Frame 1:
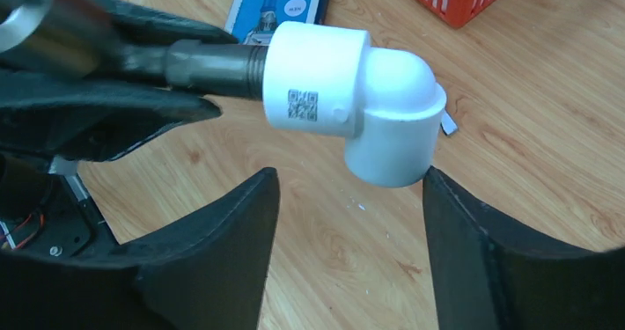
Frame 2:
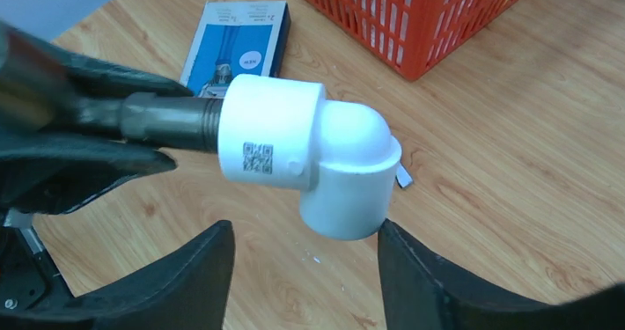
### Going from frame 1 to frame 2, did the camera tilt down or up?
up

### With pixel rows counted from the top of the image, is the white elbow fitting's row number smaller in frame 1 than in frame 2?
yes

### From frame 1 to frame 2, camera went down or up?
up

